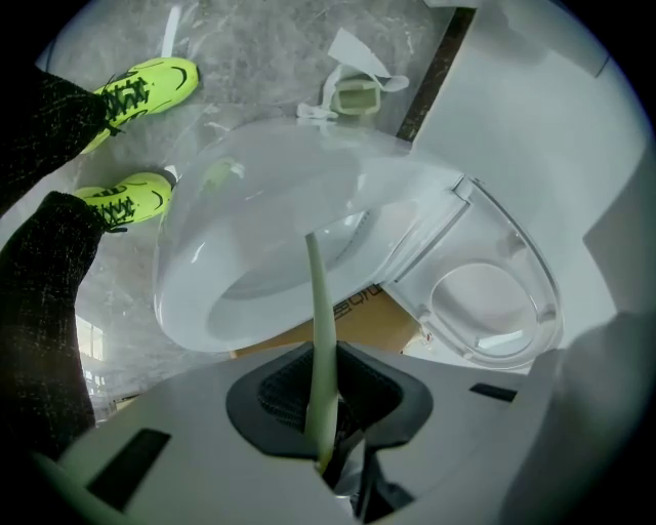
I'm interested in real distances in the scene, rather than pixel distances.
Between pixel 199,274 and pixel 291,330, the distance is 34.5 cm.
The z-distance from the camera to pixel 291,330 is 38.5 cm.
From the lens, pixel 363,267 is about 41.6 cm away.
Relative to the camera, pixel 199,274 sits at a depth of 8.3 cm.
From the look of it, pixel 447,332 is 39.1 cm from the camera.
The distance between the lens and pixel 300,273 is 40.5 cm.
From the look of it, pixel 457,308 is 39.5 cm from the camera.
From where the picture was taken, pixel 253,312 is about 27.2 cm away.
